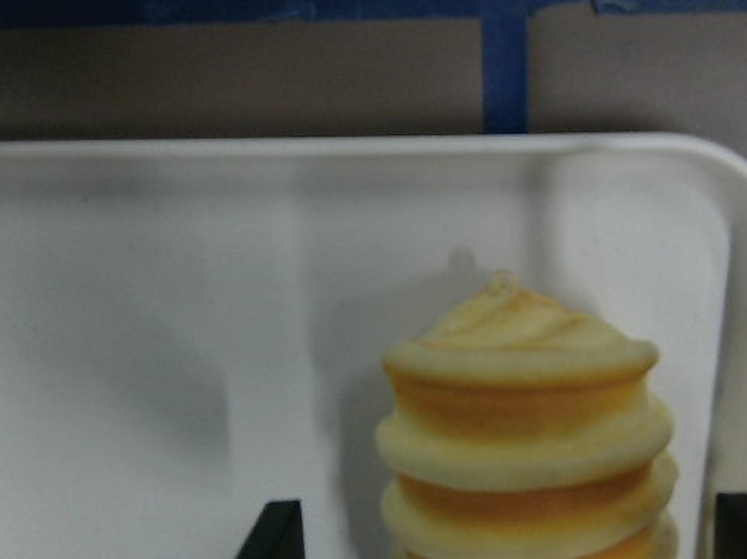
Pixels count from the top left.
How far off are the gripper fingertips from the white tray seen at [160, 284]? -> 4 in
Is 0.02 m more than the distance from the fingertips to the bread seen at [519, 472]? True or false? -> false
